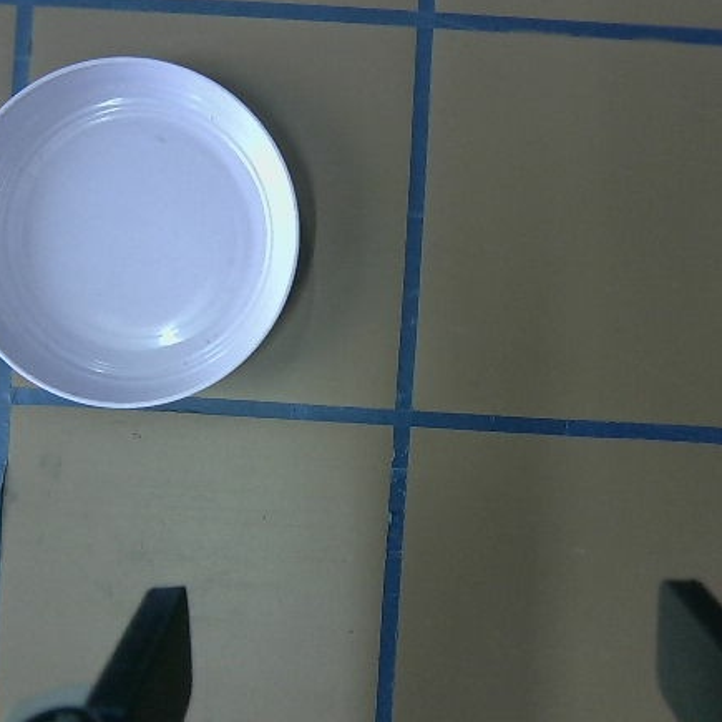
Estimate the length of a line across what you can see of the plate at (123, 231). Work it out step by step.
Actual size: about 19.7 cm
Edges: (123, 58), (123, 407)
Apparent size = 407 - 58 = 349 px
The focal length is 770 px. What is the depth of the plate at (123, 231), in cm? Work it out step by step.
Depth = focal length * actual size / apparent size = 770 * 19.7 / 349 = 43.5 cm
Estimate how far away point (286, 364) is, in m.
0.457
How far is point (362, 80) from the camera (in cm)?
45.6
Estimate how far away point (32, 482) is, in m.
0.458
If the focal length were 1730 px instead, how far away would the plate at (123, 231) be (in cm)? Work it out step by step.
Depth = focal length * actual size / apparent size = 1730 * 19.7 / 349 = 97.7 cm
